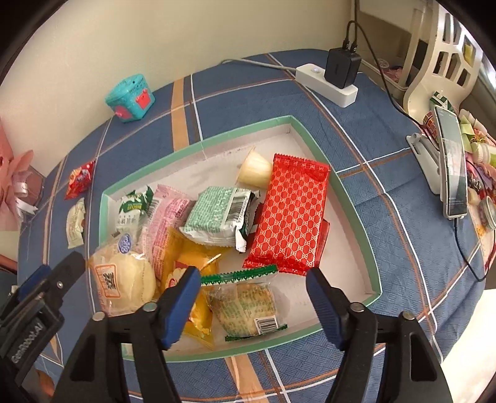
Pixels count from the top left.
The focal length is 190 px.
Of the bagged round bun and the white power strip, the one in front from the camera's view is the bagged round bun.
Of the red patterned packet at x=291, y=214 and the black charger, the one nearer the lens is the red patterned packet.
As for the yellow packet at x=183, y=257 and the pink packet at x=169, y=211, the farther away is the pink packet.
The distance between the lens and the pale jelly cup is seven inches.
